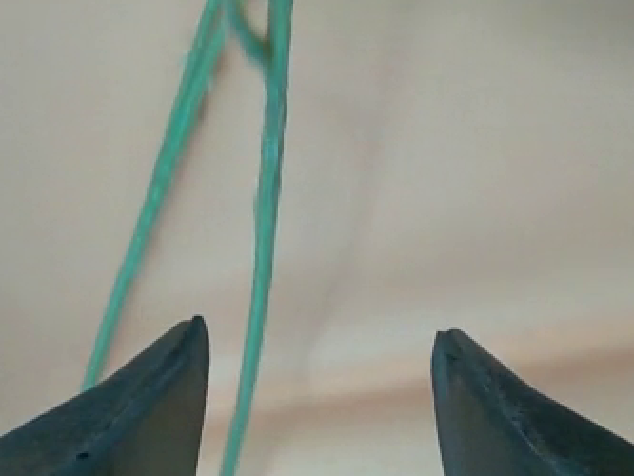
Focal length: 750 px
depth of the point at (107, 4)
0.235 m
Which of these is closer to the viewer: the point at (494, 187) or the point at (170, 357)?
the point at (170, 357)
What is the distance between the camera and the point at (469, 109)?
0.203 m
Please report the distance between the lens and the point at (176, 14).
0.227 m
